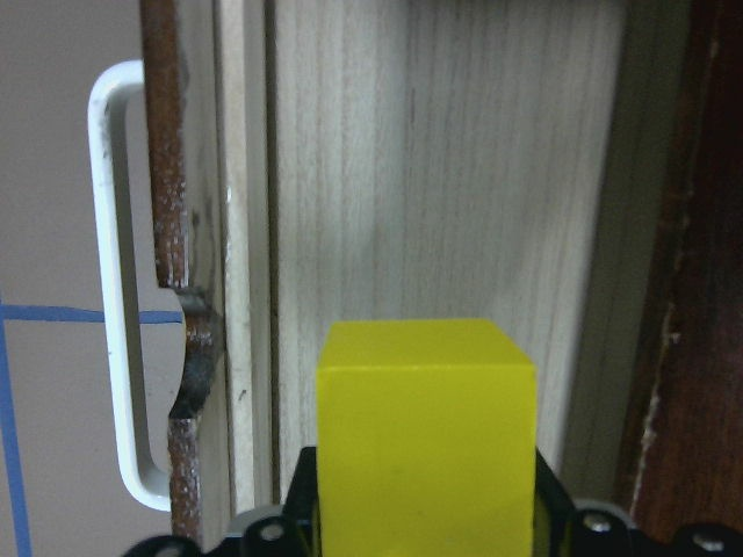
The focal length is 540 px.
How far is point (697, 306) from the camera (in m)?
0.14
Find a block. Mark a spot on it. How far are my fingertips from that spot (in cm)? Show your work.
Where the fingertips would meet: at (416, 473), depth ≈ 16.0 cm
Block: at (426, 441), depth ≈ 13.2 cm
Ahead = object depth − fingertip depth = 13.2 − 16.0 = -2.8 cm
Right of the fingertips ≈ 0.0 cm
Down from the fingertips ≈ -1.8 cm
Distance = √(ahead² + right² + down²) = √((-2.8)² + 0.0² + (-1.8)²) = 3.3 cm
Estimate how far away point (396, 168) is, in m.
0.21
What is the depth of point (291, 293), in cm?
22.6
